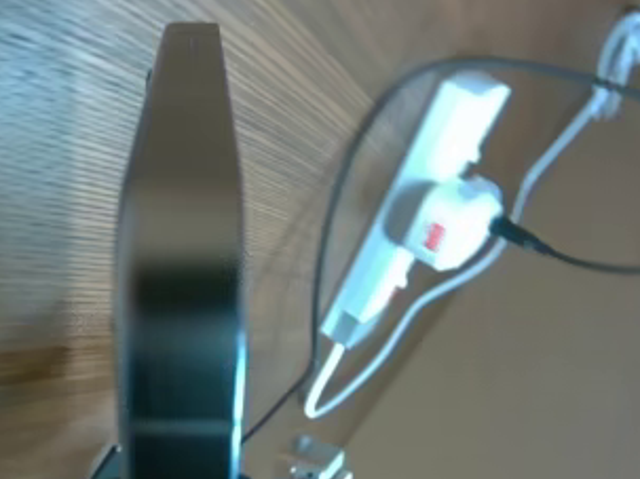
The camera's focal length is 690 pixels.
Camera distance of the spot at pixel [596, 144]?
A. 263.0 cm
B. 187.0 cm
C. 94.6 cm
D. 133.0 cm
C.
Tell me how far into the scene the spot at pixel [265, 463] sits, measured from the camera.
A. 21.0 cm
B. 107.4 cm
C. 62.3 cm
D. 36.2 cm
C.
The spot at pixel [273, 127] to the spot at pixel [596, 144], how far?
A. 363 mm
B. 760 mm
B.
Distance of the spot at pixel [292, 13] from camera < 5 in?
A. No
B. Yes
A.
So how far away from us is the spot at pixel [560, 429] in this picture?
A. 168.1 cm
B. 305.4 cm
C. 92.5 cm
C.
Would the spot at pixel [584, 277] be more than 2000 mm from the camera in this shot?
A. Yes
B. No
B.
